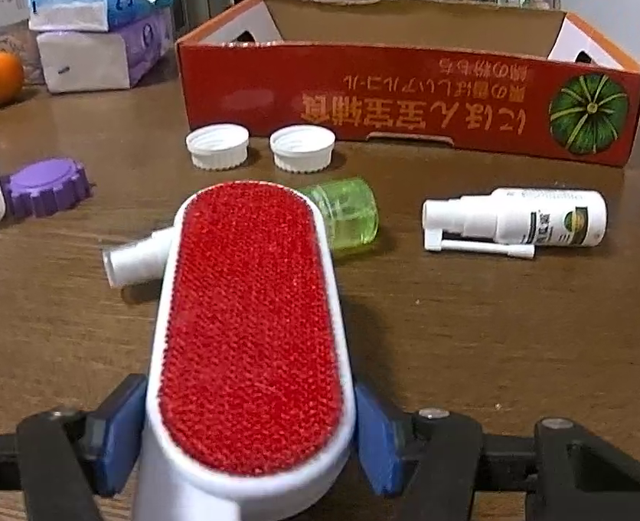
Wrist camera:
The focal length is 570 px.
Distance of the open red cardboard box at pixel column 402, row 101 from the lens?
36.5cm

Straight-line distance, the green spray bottle at pixel column 344, row 212 to the open red cardboard box at pixel column 402, row 101?
14.2cm

Not the pixel distance, the real one: how far is the point at column 261, row 237 from the white spray bottle at pixel column 517, row 220?
15.2cm

Say the depth of the point at column 306, row 412.
12.0cm

More than 10cm between the camera and the green spray bottle at pixel column 344, row 212? Reply YES or NO.
YES

Let me know the depth of the white spray bottle at pixel column 517, row 220.
26.7cm

distance from the point at column 551, row 131 to the point at column 227, row 80?
22.4cm

